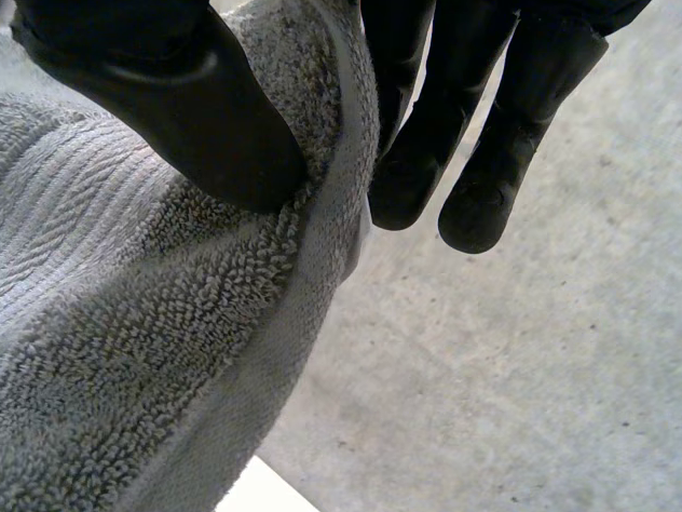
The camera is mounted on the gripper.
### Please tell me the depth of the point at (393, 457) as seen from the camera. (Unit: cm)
Its depth is about 63.0 cm.

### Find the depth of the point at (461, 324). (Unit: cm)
About 60.4 cm.

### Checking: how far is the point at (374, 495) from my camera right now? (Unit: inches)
The point at (374, 495) sits about 25.1 in away.

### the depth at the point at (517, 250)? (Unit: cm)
58.5 cm or so.

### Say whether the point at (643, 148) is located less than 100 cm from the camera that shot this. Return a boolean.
true

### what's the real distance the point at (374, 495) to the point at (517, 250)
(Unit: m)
I'd say 0.417 m.

